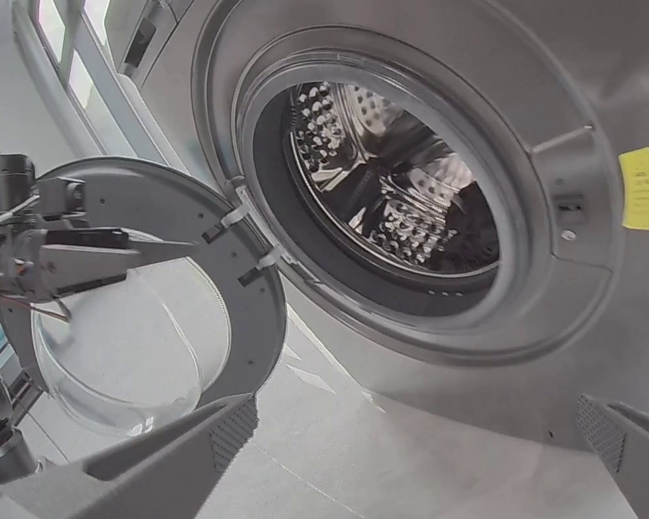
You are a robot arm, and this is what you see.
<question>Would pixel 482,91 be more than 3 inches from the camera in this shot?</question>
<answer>yes</answer>
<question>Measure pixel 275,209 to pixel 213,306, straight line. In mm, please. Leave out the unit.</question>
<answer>169</answer>
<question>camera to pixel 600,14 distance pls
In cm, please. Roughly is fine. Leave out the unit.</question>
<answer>10</answer>
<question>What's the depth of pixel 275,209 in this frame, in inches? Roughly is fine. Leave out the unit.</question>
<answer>17</answer>
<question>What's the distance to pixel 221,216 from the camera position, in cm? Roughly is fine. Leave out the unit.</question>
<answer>44</answer>
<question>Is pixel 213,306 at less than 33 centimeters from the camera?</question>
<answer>no</answer>
